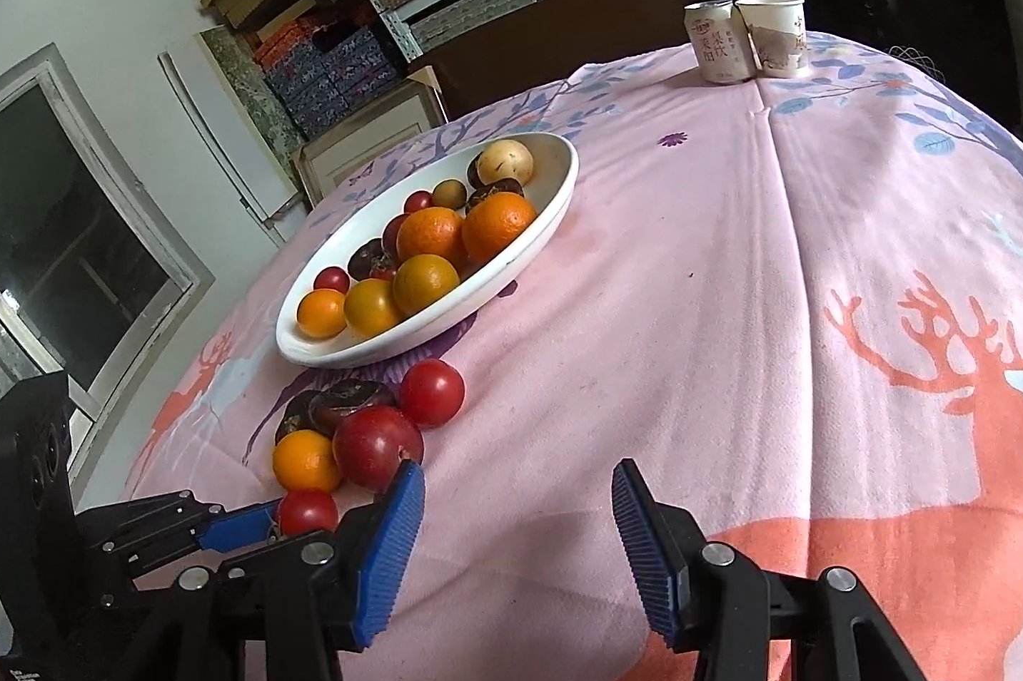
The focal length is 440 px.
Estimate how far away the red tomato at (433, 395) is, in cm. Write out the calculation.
Real size ≈ 2.9 cm
Endpoints: (406, 372), (455, 413)
Size in the image = √((455 − 406)² + (413 − 372)²) = 64 px
Distance from the camera = focal length × real size / size in the image = 440 × 2.9 / 64 = 19.9 cm
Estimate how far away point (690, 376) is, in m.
0.160
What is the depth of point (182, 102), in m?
0.978
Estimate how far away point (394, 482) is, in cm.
10.6
